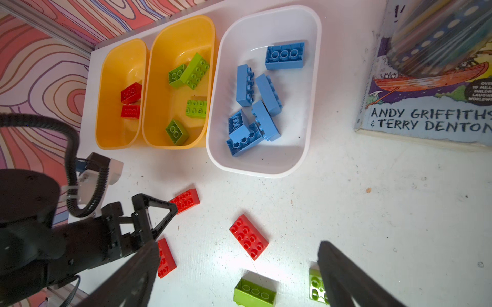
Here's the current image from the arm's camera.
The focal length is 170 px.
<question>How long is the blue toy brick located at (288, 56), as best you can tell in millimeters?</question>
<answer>~64 millimetres</answer>
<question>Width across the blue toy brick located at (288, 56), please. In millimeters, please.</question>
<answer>~40 millimetres</answer>
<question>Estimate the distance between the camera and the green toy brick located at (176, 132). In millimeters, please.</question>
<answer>~378 millimetres</answer>
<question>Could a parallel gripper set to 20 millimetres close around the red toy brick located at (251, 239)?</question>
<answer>No</answer>
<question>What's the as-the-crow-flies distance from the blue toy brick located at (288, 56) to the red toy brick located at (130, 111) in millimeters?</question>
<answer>~396 millimetres</answer>
